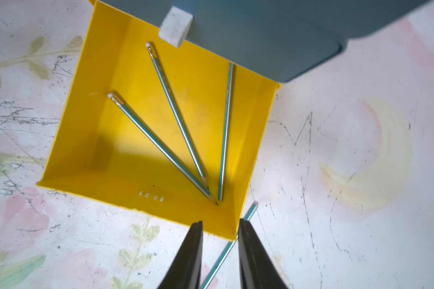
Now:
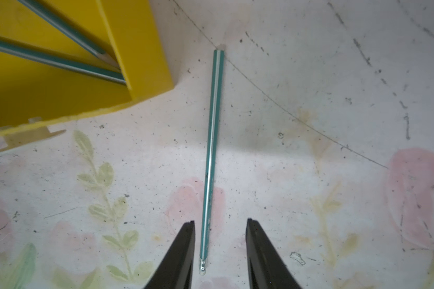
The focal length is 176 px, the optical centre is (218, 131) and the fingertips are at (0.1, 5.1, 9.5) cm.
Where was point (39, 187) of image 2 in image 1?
[96, 217]
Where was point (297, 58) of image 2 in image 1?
[286, 227]
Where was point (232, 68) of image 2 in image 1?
[257, 215]
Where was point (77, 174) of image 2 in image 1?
[132, 222]
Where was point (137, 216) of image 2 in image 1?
[151, 272]
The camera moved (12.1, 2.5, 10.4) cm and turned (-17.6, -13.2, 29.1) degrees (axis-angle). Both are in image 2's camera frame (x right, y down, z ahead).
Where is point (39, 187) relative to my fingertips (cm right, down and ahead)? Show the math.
In image 1: (96, 217)
Lens distortion: small
With the camera's turn undone = (96, 217) rotated by (17.6, 13.2, -29.1) degrees = (190, 183)
Disparity in x = 190 - 39 = 151 px
Pixels from centre = 190 - 218 = -28 px
Depth = (focal length · move right - pixels from centre · move ahead) / disparity = (176 · 12.1 - (-28) · 10.4) / 151 = (2129.6 - (-291.2)) / 151 = 2420.8 / 151 = 16.0 cm
Right of the camera ≈ -16.3 cm
Down from the camera ≈ 4.8 cm
From the fingertips = (right, down, depth) - fingertips = (-16.3, 4.8, 16.0) - (0.1, 5.1, 9.5) = (-16.4, -0.3, 6.5) cm
If I closed now, would that point be between the fingertips? no
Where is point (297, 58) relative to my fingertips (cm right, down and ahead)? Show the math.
In image 1: (286, 227)
Lens distortion: small, but non-square pixels can throw off triangulation
Estimated depth ≈ 12.0 cm
Right of the camera ≈ 5.4 cm
Down from the camera ≈ -4.6 cm
From the fingertips = (right, down, depth) - fingertips = (5.4, -4.6, 12.0) - (0.1, 5.1, 9.5) = (5.3, -9.7, 2.5) cm
If I closed now, would that point be between the fingertips? no
